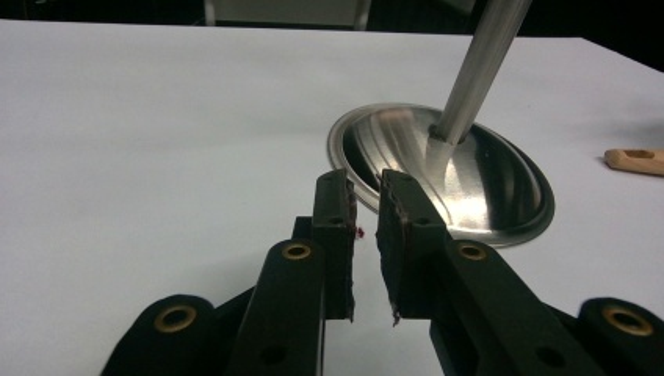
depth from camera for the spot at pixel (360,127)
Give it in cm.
23.6 cm
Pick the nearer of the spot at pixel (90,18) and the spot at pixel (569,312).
the spot at pixel (569,312)
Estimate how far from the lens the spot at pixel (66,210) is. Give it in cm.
15.1 cm
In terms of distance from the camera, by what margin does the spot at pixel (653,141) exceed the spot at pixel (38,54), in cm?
5.8 cm
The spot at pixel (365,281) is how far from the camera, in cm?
14.8 cm
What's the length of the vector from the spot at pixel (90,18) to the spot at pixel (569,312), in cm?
204.9 cm
